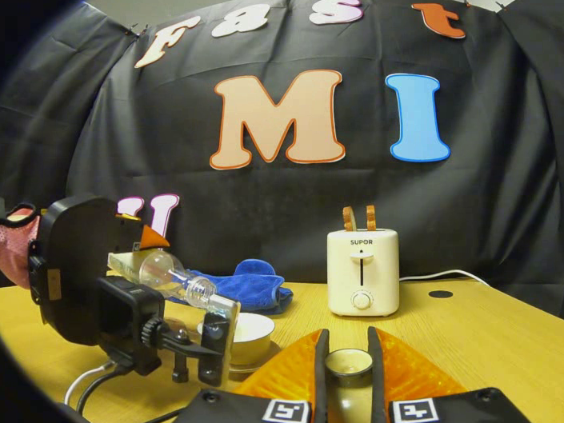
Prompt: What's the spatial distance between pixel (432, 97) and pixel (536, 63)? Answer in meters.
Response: 0.443

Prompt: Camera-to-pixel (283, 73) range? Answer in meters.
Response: 0.722

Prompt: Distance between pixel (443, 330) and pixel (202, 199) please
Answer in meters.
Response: 0.720

